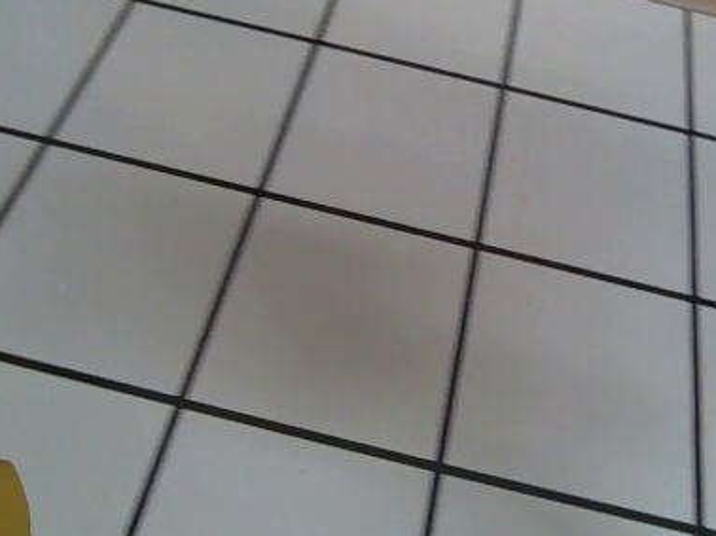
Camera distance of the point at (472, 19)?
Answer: 40.6 cm
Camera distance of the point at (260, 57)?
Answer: 37.7 cm
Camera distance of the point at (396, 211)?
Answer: 33.8 cm
